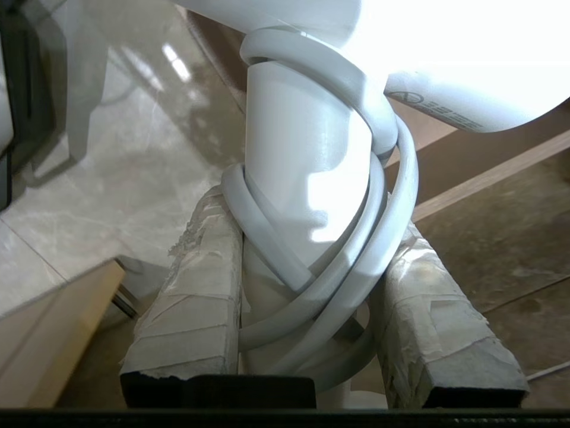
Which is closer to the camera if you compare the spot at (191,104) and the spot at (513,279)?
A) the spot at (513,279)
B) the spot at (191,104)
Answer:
A)
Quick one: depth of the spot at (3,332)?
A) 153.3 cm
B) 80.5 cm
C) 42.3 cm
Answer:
B)
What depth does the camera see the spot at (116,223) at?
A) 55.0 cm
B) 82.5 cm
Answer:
B)
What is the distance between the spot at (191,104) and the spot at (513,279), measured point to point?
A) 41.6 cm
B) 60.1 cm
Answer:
B)
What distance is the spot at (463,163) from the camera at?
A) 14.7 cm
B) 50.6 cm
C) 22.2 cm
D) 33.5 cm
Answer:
B)
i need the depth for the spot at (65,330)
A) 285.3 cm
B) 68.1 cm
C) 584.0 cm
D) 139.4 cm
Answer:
B)
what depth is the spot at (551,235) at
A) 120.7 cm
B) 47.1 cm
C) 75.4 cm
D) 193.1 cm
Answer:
B)
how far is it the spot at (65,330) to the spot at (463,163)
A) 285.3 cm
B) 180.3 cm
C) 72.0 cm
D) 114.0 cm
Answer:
C)
